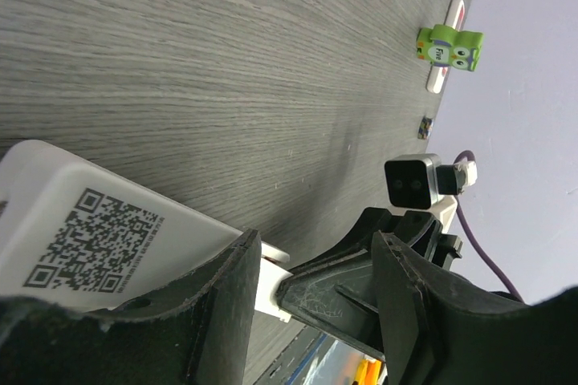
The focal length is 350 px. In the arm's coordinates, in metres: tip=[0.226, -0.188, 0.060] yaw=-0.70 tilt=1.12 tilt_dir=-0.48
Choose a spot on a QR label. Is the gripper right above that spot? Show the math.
QR label: at (91, 260)
Going straight down, the gripper lands at: (224, 201)
Offset right in the picture ≈ -0.068 m
Offset up in the picture ≈ 0.038 m (measured parallel to the ground, though from here the point appears below the landing spot)
Picture right, in the arm's axes = (cos(yaw), sin(yaw)) = (cos(-0.70), sin(-0.70)) = (0.765, -0.644)
Picture up, in the arm's axes = (-sin(yaw), cos(yaw)) = (0.644, 0.765)
Move = offset right × picture right + offset up × picture up = -0.068 × (0.765, -0.644) + 0.038 × (0.644, 0.765) = (-0.028, 0.073) m
Target = tip + move = (0.226, -0.188) + (-0.028, 0.073) = (0.198, -0.115) m
Distance to move = √((-0.028)² + 0.073²) = 0.078 m
Lined up (within 0.02 m)? 0.078 ≥ 0.02, so no
